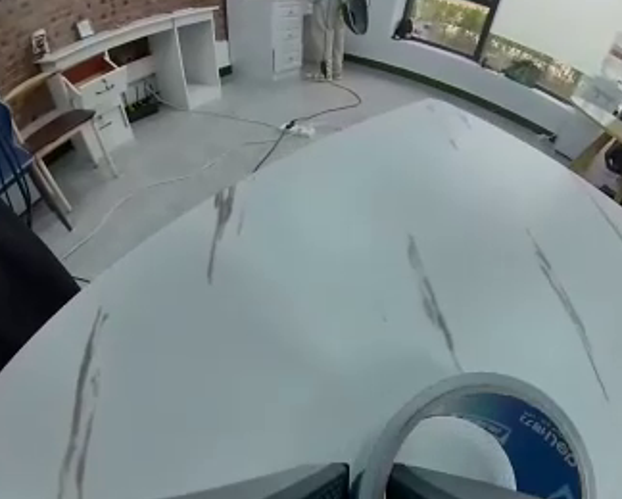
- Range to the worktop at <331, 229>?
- 21.6cm from the camera.
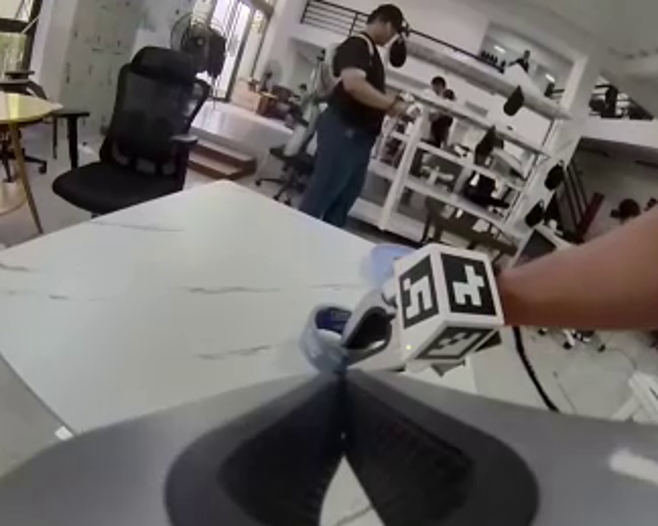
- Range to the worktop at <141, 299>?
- 36.9cm from the camera.
